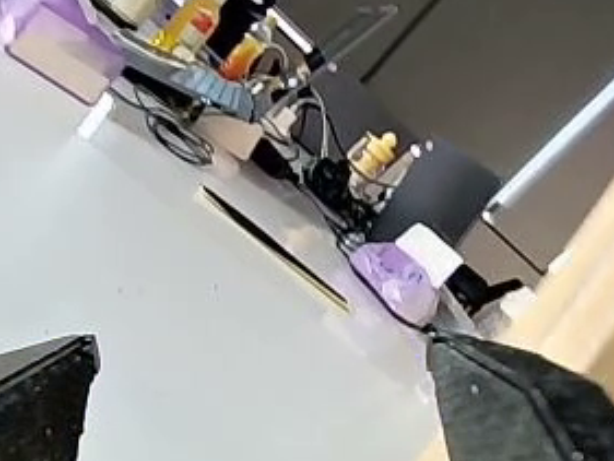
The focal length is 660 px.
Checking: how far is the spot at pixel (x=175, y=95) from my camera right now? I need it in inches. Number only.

36.8

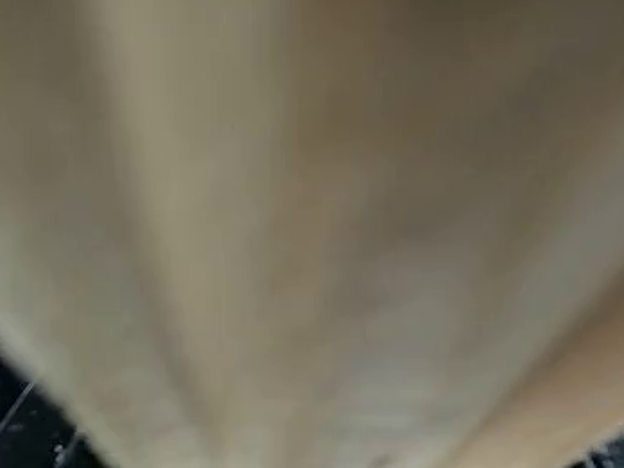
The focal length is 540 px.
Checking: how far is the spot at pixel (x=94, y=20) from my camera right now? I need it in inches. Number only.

2.7

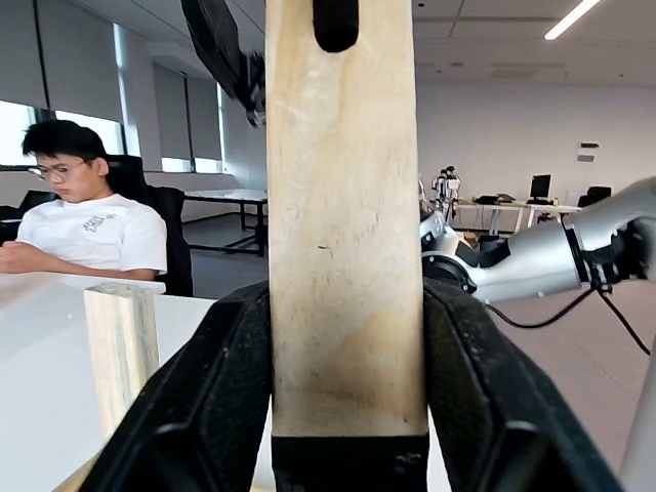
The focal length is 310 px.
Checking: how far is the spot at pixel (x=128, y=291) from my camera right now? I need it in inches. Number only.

7.6

